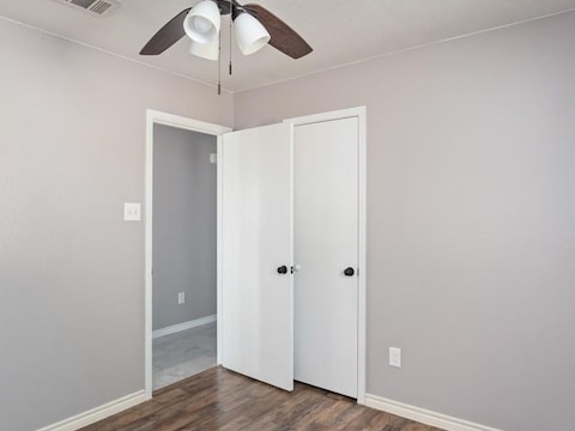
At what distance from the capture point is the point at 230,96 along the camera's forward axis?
365 centimetres

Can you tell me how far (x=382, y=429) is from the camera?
2.54 meters

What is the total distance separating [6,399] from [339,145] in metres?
2.59

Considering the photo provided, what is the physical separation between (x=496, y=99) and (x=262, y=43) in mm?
1550

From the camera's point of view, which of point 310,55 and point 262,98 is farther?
point 262,98

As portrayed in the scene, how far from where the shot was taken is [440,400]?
2571mm

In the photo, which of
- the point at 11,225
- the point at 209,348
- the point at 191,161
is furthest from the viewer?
the point at 191,161

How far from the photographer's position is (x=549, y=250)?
2.25 meters

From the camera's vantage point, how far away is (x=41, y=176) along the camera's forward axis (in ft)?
7.72

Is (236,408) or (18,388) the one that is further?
(236,408)

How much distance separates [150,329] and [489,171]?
2.49 meters

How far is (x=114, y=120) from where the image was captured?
272 cm

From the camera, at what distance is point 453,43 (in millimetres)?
2537

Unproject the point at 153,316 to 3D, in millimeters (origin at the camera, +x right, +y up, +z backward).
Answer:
(-1427, -1079, -4283)

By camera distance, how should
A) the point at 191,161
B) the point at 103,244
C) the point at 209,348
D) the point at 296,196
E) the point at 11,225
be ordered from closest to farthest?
the point at 11,225 < the point at 103,244 < the point at 296,196 < the point at 209,348 < the point at 191,161

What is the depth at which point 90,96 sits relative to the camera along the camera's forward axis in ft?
8.51

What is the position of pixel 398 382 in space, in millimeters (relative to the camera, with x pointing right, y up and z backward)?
(738, -1119, -2726)

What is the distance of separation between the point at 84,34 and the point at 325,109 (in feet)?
5.44

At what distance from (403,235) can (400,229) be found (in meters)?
0.04

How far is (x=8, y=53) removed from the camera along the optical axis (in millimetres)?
2230

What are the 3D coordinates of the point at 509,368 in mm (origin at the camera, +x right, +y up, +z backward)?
(1270, -876, -2351)

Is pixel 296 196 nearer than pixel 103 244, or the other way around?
pixel 103 244

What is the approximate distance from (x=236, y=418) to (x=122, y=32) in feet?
8.26
